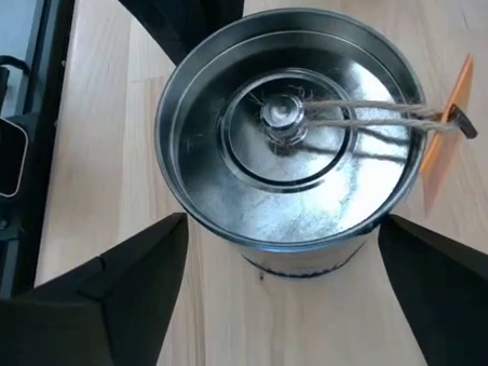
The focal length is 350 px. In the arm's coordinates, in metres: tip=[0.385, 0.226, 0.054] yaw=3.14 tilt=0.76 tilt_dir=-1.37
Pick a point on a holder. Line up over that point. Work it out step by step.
Holder: at (287, 139)
Spot straight below the gripper: (288, 228)
Error right in the picture ≈ 0.002 m
Error up in the picture ≈ 0.021 m
Picture right, in the arm's axes = (cos(yaw), sin(yaw)) = (cos(3.14), sin(3.14)) = (-1.000, 0.002)
Picture up, in the arm's axes = (-sin(yaw), cos(yaw)) = (-0.002, -1.000)
Move = error right · picture right + error up · picture up = 0.002 · (-1.000, 0.002) + 0.021 · (-0.002, -1.000) = (-0.002, -0.021) m
Target = tip + move = (0.385, 0.226) + (-0.002, -0.021) = (0.383, 0.205) m
Distance to move = √((-0.002)² + (-0.021)²) = 0.021 m
Lined up before moving (within 0.02 m)? 0.021 ≥ 0.02, so no
